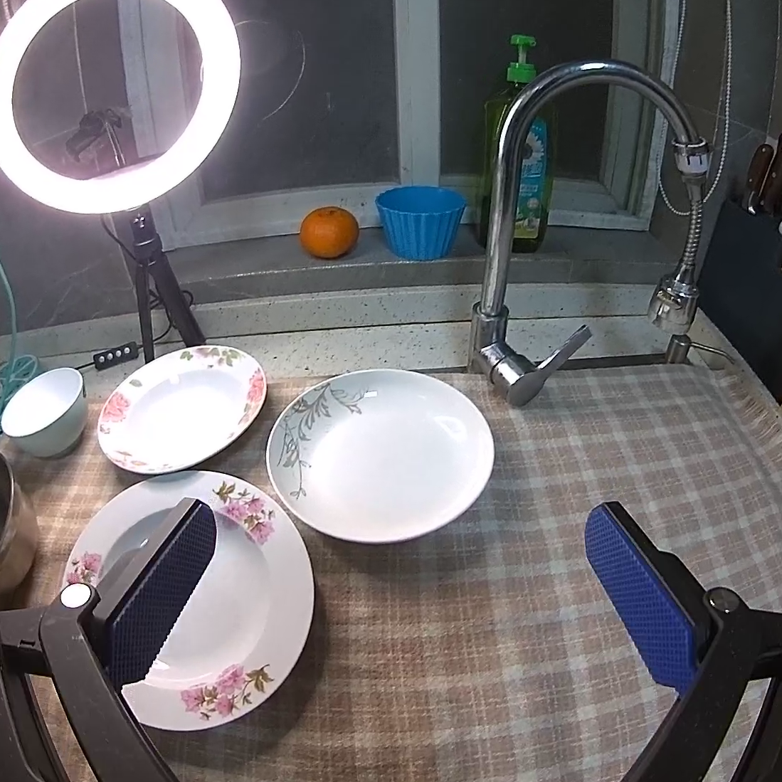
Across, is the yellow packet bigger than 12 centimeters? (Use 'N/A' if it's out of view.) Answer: N/A
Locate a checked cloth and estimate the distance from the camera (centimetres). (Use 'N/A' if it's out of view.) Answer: (x=573, y=450), 37.1 centimeters
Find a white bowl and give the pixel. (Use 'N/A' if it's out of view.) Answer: (x=45, y=409)
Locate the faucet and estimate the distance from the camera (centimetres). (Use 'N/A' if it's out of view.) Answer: (x=501, y=226), 34.7 centimeters
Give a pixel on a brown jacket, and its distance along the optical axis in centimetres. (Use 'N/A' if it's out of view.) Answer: N/A
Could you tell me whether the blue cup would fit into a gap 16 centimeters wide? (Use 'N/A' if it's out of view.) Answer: Yes.
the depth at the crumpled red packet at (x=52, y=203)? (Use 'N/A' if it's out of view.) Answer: N/A
